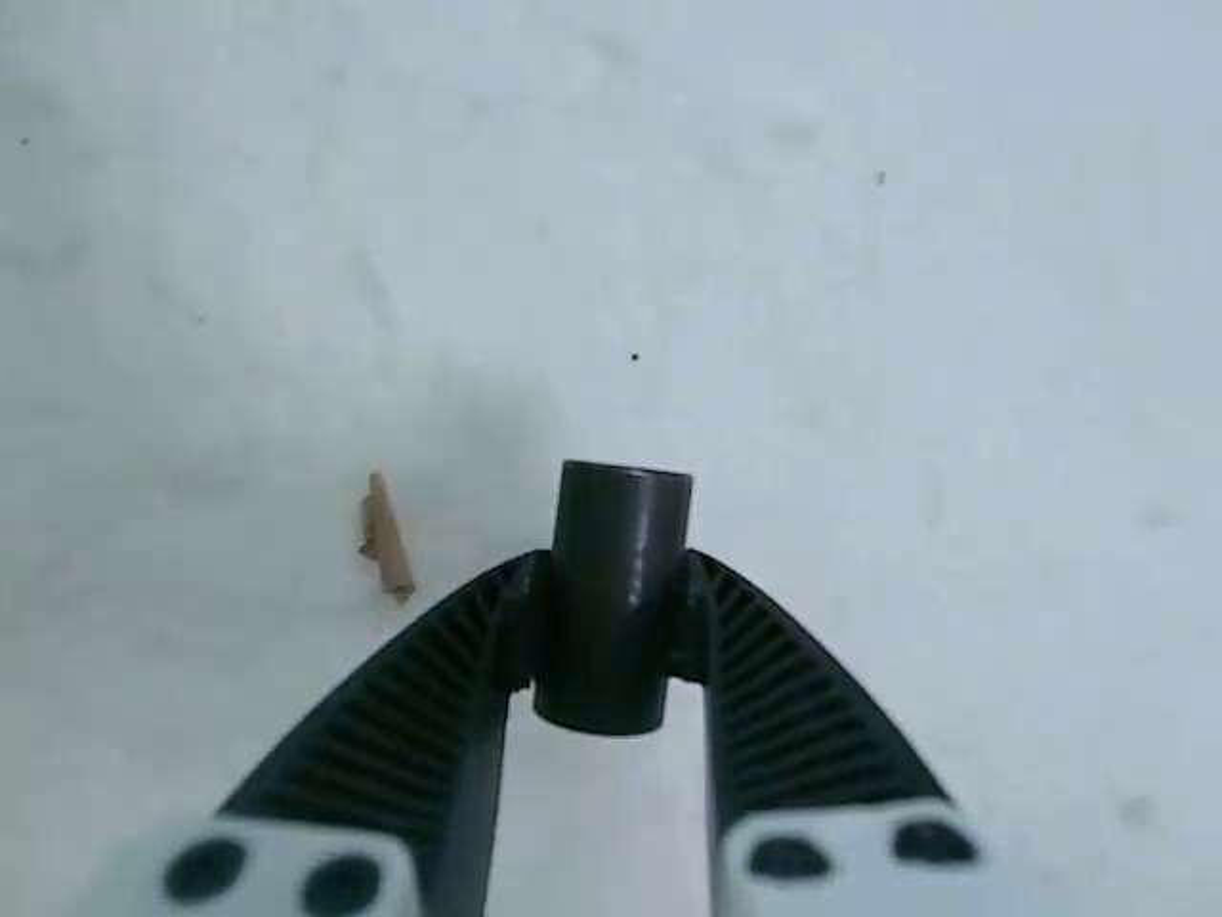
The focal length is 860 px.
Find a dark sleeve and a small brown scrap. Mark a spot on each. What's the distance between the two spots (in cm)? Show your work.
Dark sleeve: at (621, 545), depth ≈ 11.5 cm
Small brown scrap: at (386, 541), depth ≈ 14.6 cm
Offset in the image plane ≈ 4.0 cm
Depth offset = 14.6 − 11.5 = 3.1 cm
Straight-line distance = √(offset in the image plane² + depth offset²) = √(4.0² + 3.1²) = 5.1 cm
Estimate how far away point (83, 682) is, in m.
0.15
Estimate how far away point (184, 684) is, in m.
0.15
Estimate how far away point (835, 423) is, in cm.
15.1
